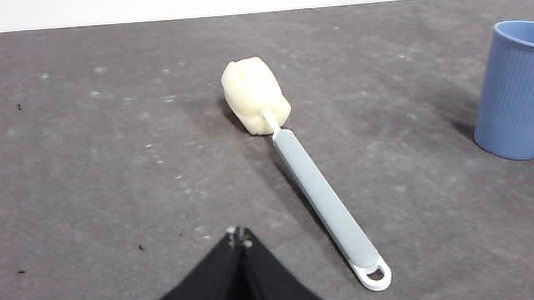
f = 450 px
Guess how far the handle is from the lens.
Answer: roughly 29.3 cm
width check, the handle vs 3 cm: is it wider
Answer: no
